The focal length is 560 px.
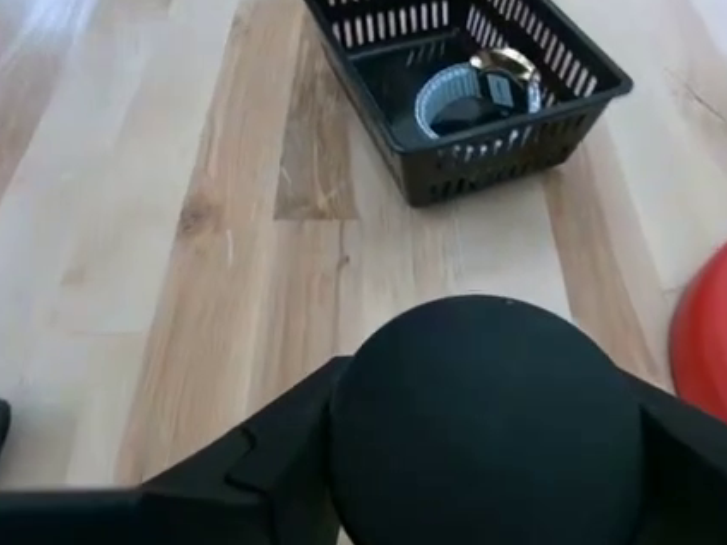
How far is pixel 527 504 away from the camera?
2.76 inches

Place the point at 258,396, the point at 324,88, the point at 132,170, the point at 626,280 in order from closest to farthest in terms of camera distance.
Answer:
the point at 258,396 → the point at 626,280 → the point at 132,170 → the point at 324,88

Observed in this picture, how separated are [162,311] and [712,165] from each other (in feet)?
0.908

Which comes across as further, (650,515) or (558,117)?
(558,117)

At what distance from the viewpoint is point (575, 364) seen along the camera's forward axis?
7.9 centimetres

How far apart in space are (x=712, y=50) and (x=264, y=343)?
0.324 m

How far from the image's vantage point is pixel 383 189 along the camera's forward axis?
276 mm

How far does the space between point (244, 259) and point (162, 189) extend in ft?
0.208

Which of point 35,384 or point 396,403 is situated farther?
point 35,384

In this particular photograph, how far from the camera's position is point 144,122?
12.31 inches

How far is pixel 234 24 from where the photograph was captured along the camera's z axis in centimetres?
36.5

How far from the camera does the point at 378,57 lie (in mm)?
337

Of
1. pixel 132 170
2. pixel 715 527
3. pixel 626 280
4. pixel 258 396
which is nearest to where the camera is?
pixel 715 527

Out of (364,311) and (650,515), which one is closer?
(650,515)

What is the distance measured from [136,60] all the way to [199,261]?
0.162 meters

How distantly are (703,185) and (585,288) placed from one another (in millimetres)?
95

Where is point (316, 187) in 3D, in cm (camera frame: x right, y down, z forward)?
(-2.2, -4.1, 27.9)

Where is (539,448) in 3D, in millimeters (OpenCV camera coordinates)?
(24, 24, 73)

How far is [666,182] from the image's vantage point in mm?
270

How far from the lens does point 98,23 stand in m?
0.371

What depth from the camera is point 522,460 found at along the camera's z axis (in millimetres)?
73

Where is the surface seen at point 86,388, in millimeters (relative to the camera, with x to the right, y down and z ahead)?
(-105, 44, 223)

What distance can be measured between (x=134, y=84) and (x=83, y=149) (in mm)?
55
